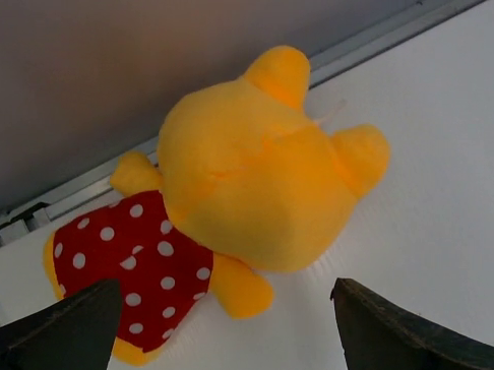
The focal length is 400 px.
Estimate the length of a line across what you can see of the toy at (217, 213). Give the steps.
Physical span ≈ 9.3 cm
Edges: (156, 152), (274, 270)
Span in pixels = √((274 − 156)² + (270 − 152)²) = 167 px
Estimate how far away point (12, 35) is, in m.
0.158
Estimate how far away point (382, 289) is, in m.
0.269
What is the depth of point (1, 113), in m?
0.199
